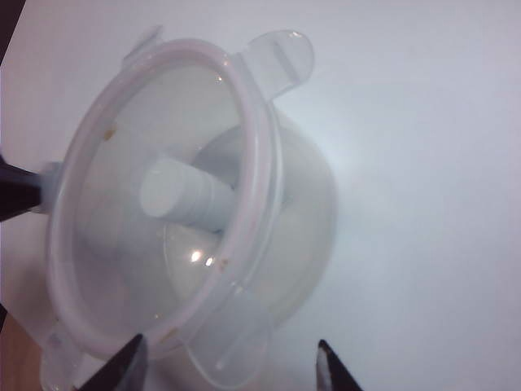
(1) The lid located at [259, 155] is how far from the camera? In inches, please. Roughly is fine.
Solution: About 5 inches
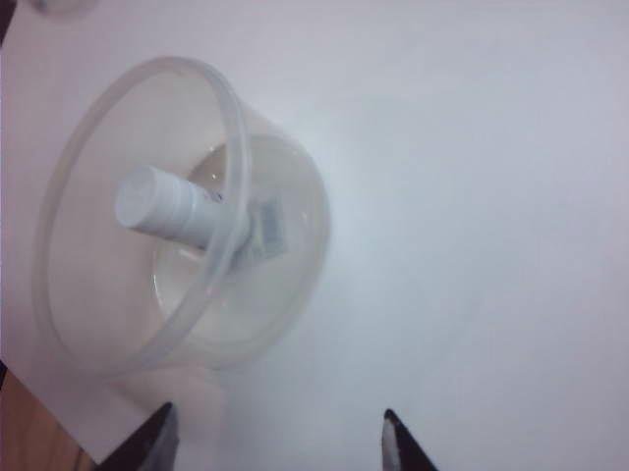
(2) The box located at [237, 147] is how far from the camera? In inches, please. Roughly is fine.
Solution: About 7 inches
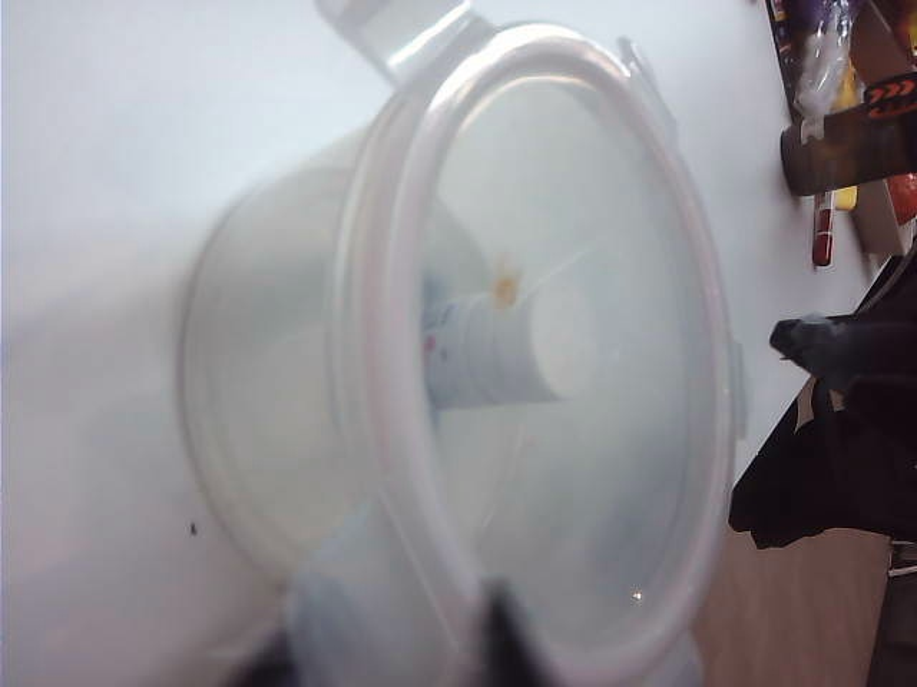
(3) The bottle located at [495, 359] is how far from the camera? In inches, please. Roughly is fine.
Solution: About 7 inches
